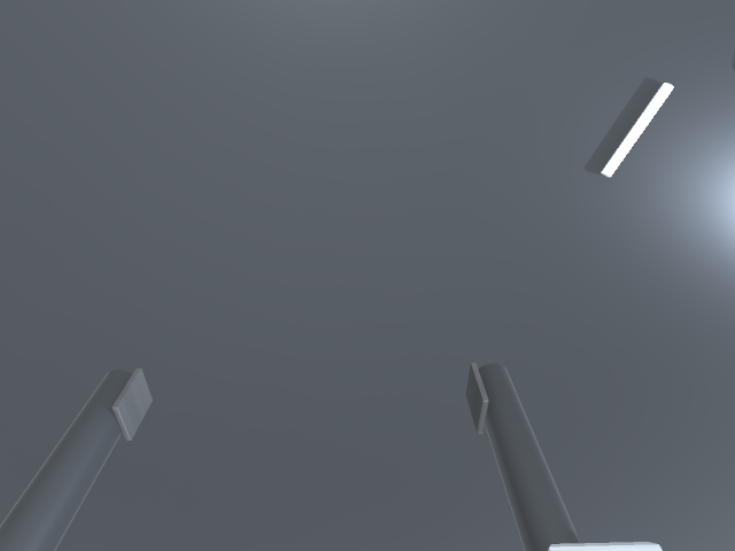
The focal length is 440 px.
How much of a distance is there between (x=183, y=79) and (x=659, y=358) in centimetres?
27.7

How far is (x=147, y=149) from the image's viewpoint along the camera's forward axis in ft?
0.533

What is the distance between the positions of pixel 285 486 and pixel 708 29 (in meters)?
0.294

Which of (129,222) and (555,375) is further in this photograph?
(555,375)

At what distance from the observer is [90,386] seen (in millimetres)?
202

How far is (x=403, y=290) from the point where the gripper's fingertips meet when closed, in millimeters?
93

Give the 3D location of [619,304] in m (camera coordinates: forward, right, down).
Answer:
(0.229, 0.132, 0.015)

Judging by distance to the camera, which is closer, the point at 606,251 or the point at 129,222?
the point at 129,222

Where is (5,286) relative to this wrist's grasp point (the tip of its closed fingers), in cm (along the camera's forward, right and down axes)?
(5.5, -12.9, -2.5)

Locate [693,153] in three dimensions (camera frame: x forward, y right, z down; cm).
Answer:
(19.7, 14.7, -5.5)

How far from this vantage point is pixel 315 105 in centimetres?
16.5

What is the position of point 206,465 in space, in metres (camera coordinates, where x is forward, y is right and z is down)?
(0.233, -0.086, 0.101)

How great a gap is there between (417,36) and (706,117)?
5.30 inches

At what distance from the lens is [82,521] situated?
0.778 ft

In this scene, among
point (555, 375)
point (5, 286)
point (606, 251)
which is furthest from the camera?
point (555, 375)

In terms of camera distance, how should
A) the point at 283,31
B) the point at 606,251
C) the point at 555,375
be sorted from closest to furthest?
the point at 283,31 < the point at 606,251 < the point at 555,375

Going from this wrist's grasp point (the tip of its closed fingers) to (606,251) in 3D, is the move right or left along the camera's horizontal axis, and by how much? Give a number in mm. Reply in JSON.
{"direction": "right", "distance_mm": 133}

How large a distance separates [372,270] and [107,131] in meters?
0.115

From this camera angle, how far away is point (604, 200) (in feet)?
0.659

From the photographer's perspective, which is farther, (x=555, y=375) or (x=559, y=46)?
(x=555, y=375)

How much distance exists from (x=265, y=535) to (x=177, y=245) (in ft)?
0.624

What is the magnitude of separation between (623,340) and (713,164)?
0.097 meters

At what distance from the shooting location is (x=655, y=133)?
19.1cm

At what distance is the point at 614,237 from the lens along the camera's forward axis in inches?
8.28

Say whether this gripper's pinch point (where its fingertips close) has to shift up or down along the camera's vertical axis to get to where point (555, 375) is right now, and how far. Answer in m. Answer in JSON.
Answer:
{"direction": "down", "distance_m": 0.027}

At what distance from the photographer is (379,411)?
23.5 centimetres

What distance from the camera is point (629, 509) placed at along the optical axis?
31.1cm
